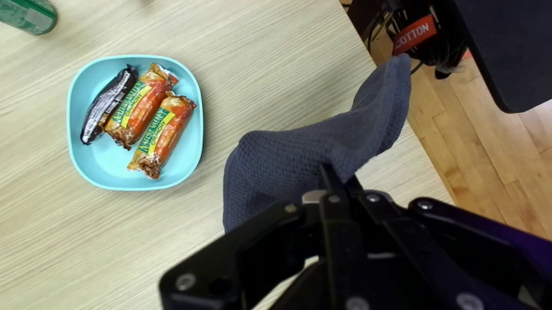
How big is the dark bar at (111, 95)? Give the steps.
Actual span: about 12.3 cm
Opposite edges: (81, 141), (131, 66)
Span in the image = sqrt((131 - 81)^2 + (141 - 66)^2) = 90 px
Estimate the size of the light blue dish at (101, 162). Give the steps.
Actual span: about 18.4 cm
Opposite edges: (66, 122), (203, 122)
Span in the image = 203 - 66 = 137 px
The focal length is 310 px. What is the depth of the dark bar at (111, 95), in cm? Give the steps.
Distance = focal length * actual span / span in the image = 310 * 12.3 / 90 = 42.4 cm
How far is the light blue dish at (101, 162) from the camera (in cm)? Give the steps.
Distance = focal length * actual span / span in the image = 310 * 18.4 / 137 = 41.6 cm
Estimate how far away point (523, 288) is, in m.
0.095
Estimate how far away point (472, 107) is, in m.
1.183
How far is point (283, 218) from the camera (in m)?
0.113
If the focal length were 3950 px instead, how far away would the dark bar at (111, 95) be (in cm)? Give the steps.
Distance = focal length * actual span / span in the image = 3950 * 12.3 / 90 = 539.8 cm
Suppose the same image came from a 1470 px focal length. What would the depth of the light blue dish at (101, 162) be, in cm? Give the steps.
Distance = focal length * actual span / span in the image = 1470 * 18.4 / 137 = 197.4 cm
